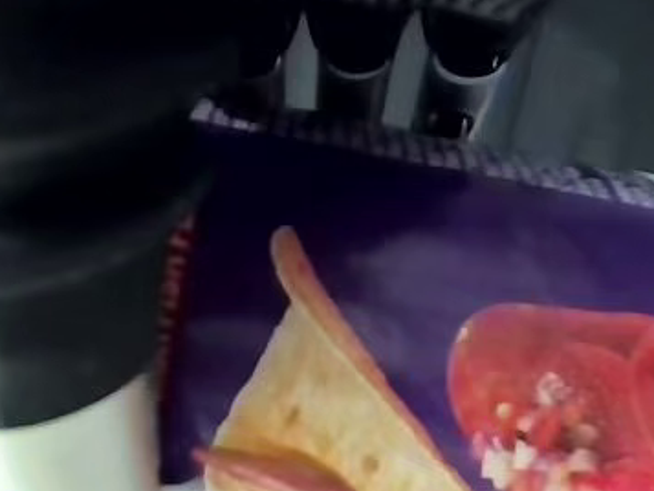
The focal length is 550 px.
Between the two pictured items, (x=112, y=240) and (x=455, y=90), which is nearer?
(x=112, y=240)

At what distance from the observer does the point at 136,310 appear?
0.061 m

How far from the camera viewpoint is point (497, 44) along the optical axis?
4.51 inches

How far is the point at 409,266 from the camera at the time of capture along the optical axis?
0.295 ft

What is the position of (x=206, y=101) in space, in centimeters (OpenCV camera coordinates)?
(-2.1, -2.4, 9.4)

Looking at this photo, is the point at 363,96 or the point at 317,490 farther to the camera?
the point at 363,96

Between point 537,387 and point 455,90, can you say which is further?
point 455,90

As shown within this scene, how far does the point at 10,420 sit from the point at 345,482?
0.169ft

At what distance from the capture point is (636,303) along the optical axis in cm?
9.6

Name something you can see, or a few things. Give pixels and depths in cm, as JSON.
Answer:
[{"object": "purple can", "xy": [506, 349], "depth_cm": 9.1}]

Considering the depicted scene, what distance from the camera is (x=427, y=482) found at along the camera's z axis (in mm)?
89

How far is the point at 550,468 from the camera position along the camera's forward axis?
0.298 feet

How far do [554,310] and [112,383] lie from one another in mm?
69

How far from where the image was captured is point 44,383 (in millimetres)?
57

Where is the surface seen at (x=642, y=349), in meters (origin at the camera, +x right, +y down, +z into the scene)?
(0.050, 0.017, 0.095)

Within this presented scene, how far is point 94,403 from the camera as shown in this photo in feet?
0.200

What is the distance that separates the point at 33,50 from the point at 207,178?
0.025 m

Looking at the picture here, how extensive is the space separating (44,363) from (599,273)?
0.277 ft
